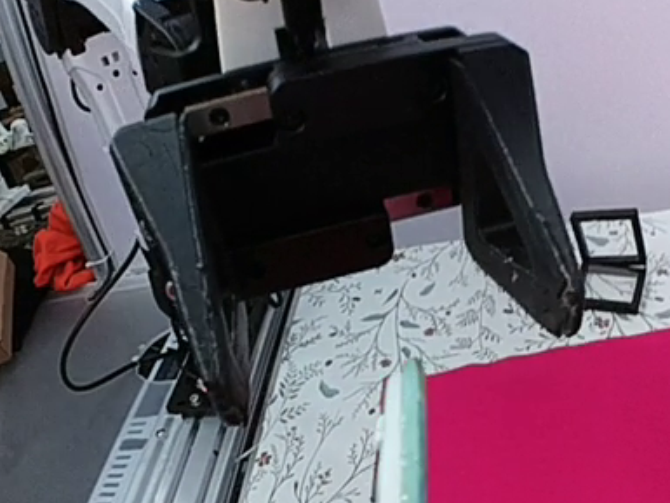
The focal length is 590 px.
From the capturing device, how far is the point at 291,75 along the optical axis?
0.499 ft

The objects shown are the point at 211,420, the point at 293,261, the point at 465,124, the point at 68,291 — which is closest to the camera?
the point at 465,124

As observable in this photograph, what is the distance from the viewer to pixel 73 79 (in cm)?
45.7

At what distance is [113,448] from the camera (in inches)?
20.53

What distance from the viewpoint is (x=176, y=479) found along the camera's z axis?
1.546 feet

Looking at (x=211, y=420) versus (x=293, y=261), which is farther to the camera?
(x=211, y=420)

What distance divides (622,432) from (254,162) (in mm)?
362

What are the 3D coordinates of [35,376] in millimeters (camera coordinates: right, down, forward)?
(-372, 151, 662)

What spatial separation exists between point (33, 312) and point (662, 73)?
0.92m

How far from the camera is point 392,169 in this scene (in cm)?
18.1

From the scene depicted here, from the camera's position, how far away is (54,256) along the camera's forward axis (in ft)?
2.71

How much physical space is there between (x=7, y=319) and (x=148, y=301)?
20.9 cm

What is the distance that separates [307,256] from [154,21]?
0.17 metres

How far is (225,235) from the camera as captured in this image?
0.18m

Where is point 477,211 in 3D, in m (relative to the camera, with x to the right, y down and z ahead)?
(0.041, -0.012, 0.166)

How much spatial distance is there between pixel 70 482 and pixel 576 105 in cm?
68.5

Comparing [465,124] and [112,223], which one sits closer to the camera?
[465,124]

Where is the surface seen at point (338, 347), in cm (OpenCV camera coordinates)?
(0.3, 9.4, 58.2)

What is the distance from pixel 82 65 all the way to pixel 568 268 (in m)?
0.45

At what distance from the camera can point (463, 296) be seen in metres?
0.60

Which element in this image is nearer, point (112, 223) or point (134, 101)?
point (134, 101)

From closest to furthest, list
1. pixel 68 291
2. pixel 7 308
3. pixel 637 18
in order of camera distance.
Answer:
pixel 637 18
pixel 7 308
pixel 68 291

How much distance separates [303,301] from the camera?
66.8cm
